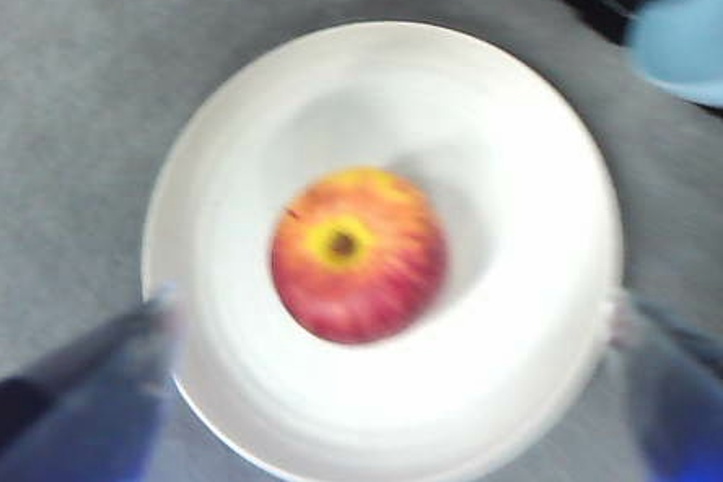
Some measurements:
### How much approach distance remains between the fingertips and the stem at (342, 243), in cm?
about 12.4 cm

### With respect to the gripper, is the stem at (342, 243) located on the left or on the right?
left

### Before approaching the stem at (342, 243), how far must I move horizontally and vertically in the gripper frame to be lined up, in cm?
left: 1.9 cm, then down: 5.0 cm

